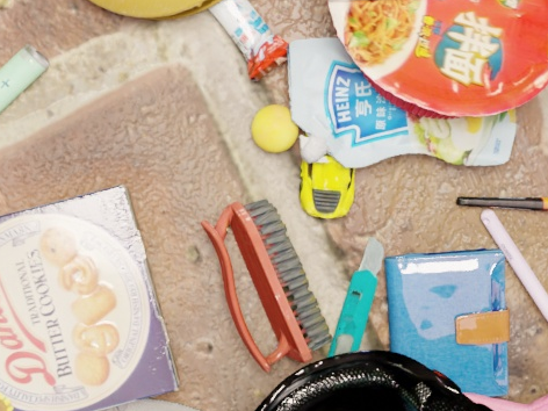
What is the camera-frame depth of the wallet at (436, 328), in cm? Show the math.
Edge pixels: (463, 250), (464, 391)
True span across the line of sight ≈ 12.5 cm
Apparent span = √((464 - 463)² + (391 - 250)²) = 141 px
Focal length ≈ 1070 px
Depth = focal length × true span / apparent span = 1070 × 12.5 / 141 = 94.9 cm
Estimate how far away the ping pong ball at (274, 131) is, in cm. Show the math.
Edge pixels: (250, 129), (299, 129)
True span across the line of sight ≈ 4.1 cm
Apparent span = 299 - 250 = 49 px
Depth = focal length × true span / apparent span = 1070 × 4.1 / 49 = 89.5 cm
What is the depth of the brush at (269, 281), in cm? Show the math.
Edge pixels: (235, 201), (304, 362)
True span across the line of sight ≈ 14.9 cm
Apparent span = √((304 - 235)² + (362 - 201)²) = 175 px
Depth = focal length × true span / apparent span = 1070 × 14.9 / 175 = 91.1 cm
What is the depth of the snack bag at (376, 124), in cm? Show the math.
Edge pixels: (289, 111), (514, 112)
True span across the line of sight ≈ 18.8 cm
Apparent span = √((514 - 289)² + (112 - 111)²) = 225 px
Depth = focal length × true span / apparent span = 1070 × 18.8 / 225 = 89.4 cm
